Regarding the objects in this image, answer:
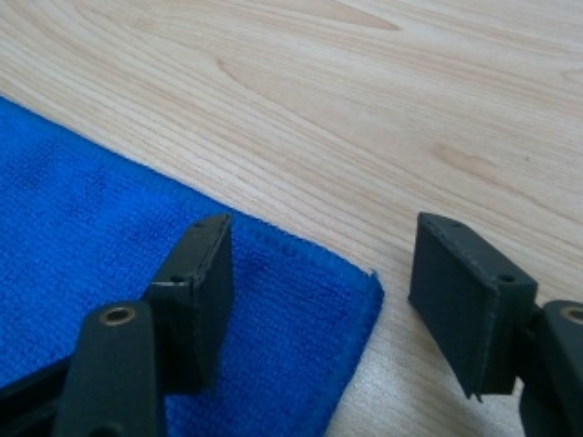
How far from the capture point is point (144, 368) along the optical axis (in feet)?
0.174

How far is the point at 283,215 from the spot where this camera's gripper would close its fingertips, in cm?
1.7

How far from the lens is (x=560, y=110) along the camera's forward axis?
13.8 cm

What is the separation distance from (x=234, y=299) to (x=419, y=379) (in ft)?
0.166

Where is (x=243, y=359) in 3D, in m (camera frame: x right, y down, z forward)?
(-0.010, 0.031, 0.086)

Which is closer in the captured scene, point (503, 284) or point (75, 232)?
point (503, 284)

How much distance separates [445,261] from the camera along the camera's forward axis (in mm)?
79

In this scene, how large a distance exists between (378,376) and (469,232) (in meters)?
0.043

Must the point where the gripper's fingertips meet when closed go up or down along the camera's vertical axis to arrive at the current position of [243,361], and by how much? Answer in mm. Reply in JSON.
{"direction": "down", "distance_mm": 24}

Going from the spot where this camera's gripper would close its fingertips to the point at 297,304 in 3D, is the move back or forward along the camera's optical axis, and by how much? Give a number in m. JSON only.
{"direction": "back", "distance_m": 0.022}

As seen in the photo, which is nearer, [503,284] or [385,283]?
[503,284]

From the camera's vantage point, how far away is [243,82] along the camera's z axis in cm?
15.3

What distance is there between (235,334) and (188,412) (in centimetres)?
1.8

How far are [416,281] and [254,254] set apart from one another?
4.3 cm

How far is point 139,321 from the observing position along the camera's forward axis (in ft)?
0.204

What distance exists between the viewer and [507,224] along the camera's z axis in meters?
0.118

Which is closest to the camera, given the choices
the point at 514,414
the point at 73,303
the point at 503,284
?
the point at 503,284

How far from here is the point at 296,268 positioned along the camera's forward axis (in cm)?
9.5

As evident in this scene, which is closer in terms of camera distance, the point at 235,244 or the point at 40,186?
the point at 235,244

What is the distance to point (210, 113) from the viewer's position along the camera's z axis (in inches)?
5.77

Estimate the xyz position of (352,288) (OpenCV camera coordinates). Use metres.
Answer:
(0.015, 0.017, 0.097)

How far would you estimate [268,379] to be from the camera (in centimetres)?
8.3

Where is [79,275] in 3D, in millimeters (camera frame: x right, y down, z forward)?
(-63, 17, 118)

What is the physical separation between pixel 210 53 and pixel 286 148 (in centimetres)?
6.0

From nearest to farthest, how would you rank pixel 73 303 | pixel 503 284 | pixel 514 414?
pixel 503 284
pixel 514 414
pixel 73 303

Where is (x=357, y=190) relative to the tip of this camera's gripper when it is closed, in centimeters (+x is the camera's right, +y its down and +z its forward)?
(1.3, -1.5, 1.4)

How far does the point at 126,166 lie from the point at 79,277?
1.59 inches
